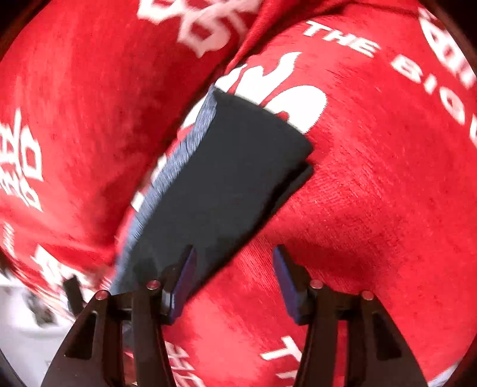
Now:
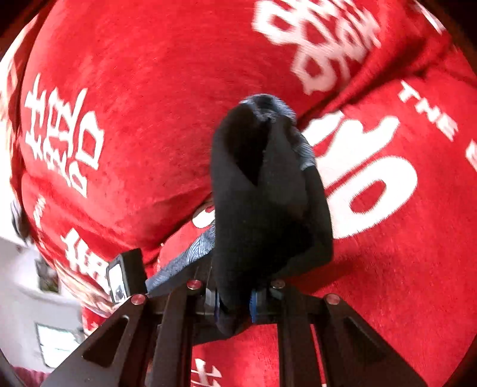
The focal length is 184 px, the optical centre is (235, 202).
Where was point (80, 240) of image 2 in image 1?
[49, 256]
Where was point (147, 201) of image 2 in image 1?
[86, 197]
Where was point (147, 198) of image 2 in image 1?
[85, 194]
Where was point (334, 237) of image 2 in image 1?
hidden
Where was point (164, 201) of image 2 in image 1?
[100, 193]
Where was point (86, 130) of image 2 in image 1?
[26, 146]
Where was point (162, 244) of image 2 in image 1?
[115, 237]
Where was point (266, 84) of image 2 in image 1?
[156, 61]
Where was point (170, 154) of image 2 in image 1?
[92, 146]
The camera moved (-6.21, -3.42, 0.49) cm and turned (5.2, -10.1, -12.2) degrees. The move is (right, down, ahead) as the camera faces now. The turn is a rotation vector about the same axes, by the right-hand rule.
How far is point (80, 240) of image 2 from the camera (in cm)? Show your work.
Same point in image 1: (49, 256)
Lens distortion: too large to triangulate
Estimated depth ~ 41.0 cm
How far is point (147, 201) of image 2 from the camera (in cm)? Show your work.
Same point in image 1: (86, 197)
Lens distortion: too large to triangulate
Estimated depth ~ 28.6 cm
